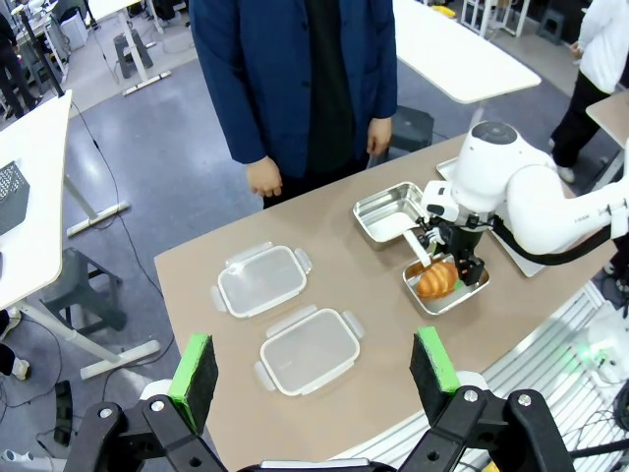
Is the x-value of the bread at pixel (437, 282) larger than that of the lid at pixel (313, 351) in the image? yes
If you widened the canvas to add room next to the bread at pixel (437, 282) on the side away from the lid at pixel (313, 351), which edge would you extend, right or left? right
